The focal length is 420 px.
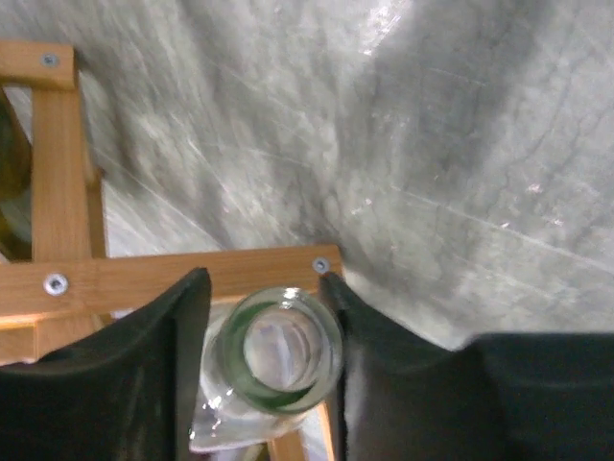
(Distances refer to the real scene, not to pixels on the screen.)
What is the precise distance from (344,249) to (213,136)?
3.01 inches

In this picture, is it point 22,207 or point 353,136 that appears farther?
point 22,207

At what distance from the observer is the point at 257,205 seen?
0.665 ft

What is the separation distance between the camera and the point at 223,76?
0.15m

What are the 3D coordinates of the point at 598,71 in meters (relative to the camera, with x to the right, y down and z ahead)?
(0.059, -0.032, 0.087)

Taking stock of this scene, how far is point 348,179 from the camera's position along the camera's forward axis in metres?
0.15

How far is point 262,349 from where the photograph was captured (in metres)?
0.10

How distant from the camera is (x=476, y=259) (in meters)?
0.15

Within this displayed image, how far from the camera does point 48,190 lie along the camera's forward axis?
16.1 centimetres

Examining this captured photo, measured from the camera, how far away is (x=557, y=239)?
123 millimetres

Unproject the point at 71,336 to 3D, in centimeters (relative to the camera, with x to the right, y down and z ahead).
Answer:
(-8.5, 3.8, 14.4)

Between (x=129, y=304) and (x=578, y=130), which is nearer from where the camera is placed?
(x=578, y=130)

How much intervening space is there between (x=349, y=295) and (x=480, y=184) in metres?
0.05

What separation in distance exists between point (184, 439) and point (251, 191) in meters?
0.12

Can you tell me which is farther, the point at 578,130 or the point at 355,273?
the point at 355,273

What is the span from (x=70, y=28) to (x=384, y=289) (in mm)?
183

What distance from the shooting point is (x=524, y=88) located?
9.7cm
